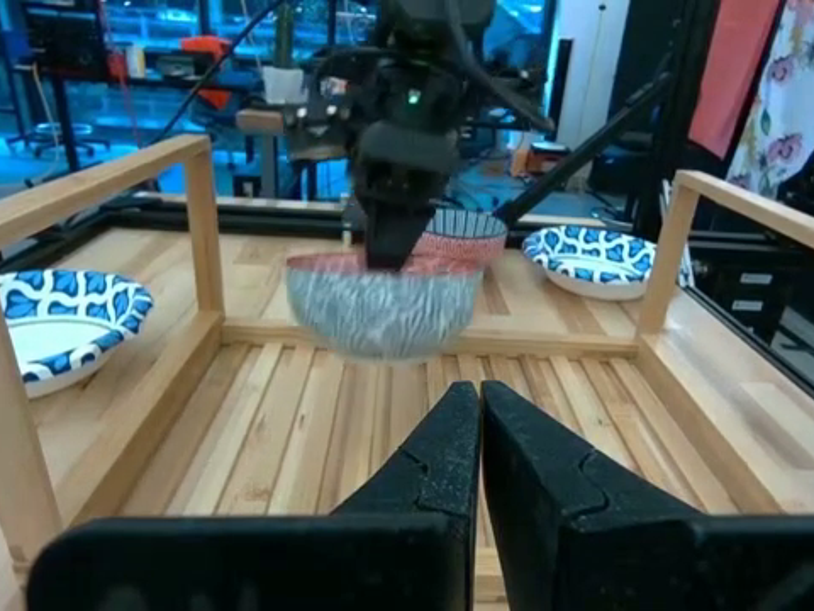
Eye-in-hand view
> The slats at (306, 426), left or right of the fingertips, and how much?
Looks like 9.4 centimetres to the left.
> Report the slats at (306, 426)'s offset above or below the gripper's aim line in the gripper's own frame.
It's 14.7 centimetres down in the gripper's frame.
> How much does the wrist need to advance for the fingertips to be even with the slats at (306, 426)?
It's 22.8 centimetres.
